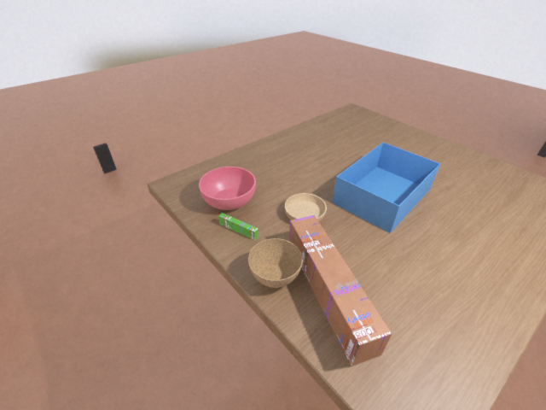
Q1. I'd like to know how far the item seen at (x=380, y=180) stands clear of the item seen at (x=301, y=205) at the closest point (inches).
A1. 1 inch

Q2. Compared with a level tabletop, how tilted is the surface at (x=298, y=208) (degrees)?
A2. 0 deg

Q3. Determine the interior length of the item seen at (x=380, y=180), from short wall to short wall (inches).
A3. 7 inches

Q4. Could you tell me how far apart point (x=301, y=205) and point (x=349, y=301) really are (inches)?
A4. 11 inches

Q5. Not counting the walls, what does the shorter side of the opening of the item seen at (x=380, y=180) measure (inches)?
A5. 5 inches

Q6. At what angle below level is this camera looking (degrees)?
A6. 40 deg

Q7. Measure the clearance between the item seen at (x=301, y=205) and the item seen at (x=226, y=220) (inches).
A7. 3 inches

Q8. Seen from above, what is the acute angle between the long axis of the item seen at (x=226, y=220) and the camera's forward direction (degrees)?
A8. 59 deg

